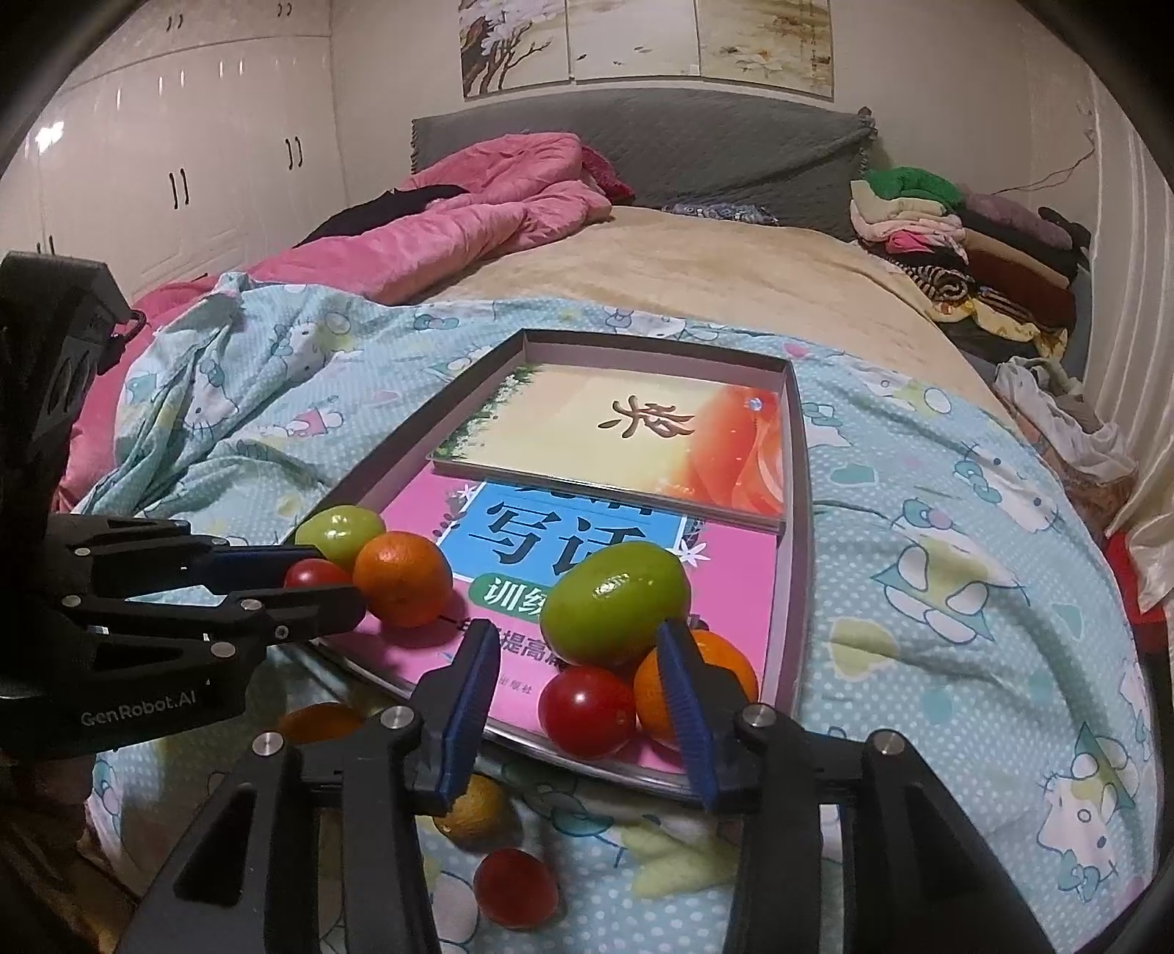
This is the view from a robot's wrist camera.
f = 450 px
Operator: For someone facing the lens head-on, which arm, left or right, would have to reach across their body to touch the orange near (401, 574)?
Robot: Left.
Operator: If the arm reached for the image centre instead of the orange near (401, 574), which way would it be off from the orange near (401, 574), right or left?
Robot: Right.
